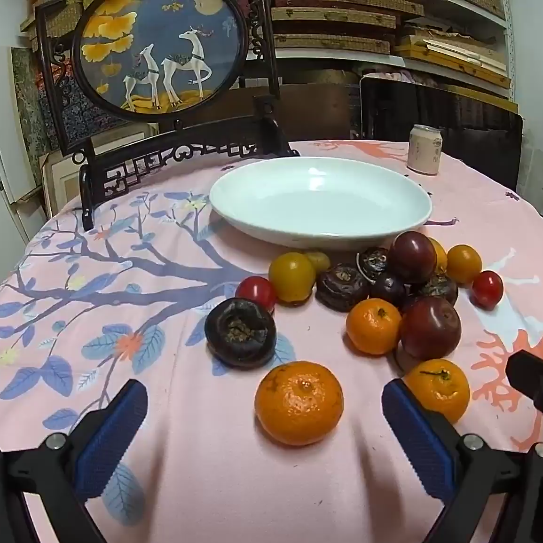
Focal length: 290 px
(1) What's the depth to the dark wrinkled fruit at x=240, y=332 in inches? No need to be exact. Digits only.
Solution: 7
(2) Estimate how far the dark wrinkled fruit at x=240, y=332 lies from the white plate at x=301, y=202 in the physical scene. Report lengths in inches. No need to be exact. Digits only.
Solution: 9
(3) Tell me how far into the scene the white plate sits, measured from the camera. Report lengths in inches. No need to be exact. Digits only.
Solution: 13
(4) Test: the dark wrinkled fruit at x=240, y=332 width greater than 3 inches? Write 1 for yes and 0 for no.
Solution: 0
